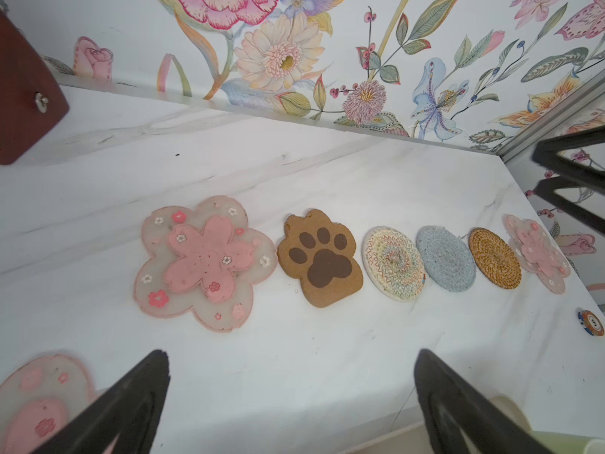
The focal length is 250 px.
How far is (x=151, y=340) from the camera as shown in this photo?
0.23 metres

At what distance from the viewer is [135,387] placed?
75 millimetres

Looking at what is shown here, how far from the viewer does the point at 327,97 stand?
48.1 cm

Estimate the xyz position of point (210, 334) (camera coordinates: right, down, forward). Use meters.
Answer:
(-0.093, 0.101, 0.255)

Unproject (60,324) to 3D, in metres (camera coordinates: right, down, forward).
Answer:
(-0.213, 0.080, 0.216)

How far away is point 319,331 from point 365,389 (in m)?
0.07

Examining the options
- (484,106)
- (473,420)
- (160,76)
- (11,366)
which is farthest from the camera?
(484,106)

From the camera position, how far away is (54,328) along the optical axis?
0.21 metres

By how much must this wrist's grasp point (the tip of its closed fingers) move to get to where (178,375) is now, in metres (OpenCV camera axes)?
(-0.109, 0.078, 0.136)

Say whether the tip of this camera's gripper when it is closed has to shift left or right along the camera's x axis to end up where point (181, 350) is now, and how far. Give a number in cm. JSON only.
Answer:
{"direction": "left", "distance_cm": 11.1}

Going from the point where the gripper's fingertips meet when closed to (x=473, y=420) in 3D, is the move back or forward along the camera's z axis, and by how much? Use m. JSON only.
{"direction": "back", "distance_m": 0.026}

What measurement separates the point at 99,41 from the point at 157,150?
0.17 m

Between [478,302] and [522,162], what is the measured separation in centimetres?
49.2

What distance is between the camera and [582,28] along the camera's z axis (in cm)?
46.4

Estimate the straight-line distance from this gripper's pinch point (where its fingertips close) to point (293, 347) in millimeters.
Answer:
199

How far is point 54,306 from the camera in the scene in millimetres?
220

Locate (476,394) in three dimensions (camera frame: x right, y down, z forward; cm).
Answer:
(4.9, 4.4, 7.4)

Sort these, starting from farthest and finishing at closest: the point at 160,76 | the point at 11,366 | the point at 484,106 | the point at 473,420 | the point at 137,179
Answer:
1. the point at 484,106
2. the point at 160,76
3. the point at 137,179
4. the point at 11,366
5. the point at 473,420

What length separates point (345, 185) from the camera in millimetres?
423

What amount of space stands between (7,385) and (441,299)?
473 millimetres

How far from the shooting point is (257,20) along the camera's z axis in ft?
1.16

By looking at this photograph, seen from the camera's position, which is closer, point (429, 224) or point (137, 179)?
point (137, 179)

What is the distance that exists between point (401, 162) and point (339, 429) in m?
0.42

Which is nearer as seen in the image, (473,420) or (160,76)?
(473,420)

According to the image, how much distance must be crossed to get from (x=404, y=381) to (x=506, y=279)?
0.28m

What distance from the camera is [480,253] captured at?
45.8cm
